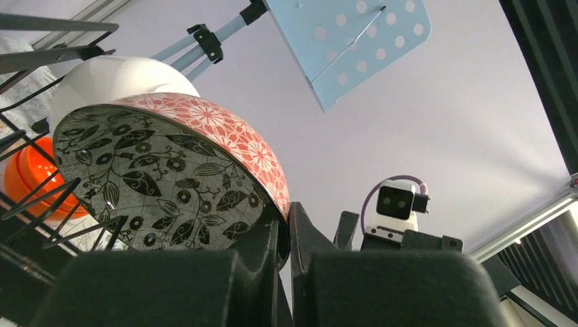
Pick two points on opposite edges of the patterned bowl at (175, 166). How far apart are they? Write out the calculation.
Physical size ≈ 10.9 cm
Opposite edges: (61, 172), (282, 170)
Size in pixels = √((282 − 61)² + (172 − 170)²) = 221 px
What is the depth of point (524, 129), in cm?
76.2
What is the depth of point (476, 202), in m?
0.799
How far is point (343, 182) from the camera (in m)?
0.755
